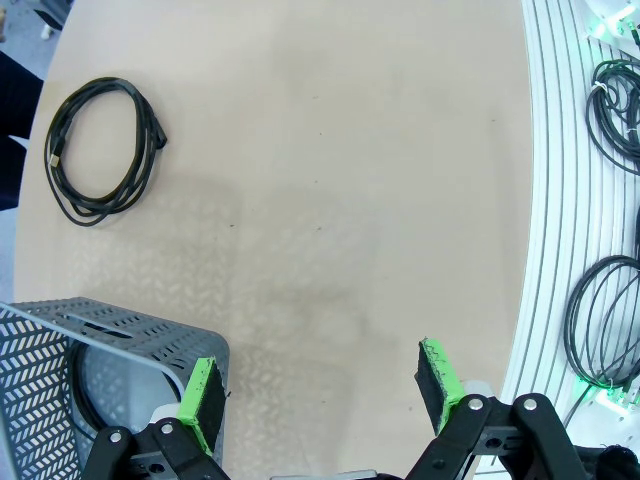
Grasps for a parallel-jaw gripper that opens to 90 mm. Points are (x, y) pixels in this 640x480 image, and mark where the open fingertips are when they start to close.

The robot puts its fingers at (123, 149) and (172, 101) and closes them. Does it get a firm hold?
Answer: Yes

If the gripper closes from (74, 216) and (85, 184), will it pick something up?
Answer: Yes

